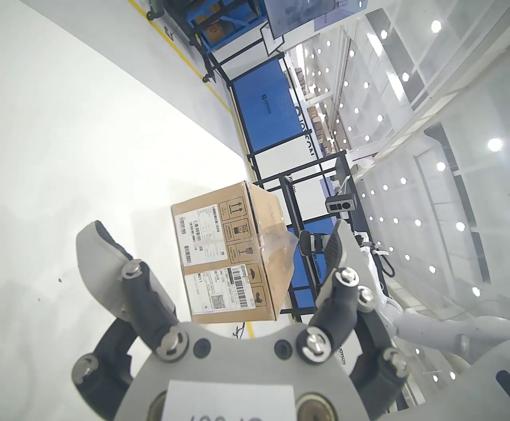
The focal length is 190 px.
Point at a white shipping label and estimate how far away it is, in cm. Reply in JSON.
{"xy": [220, 290], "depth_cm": 33.7}
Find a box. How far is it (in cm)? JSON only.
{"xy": [236, 244], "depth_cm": 33.0}
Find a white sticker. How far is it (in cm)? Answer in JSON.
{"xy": [201, 237], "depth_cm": 35.5}
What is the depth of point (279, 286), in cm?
35.8
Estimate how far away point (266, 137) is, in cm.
334.6
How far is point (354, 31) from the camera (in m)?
3.72
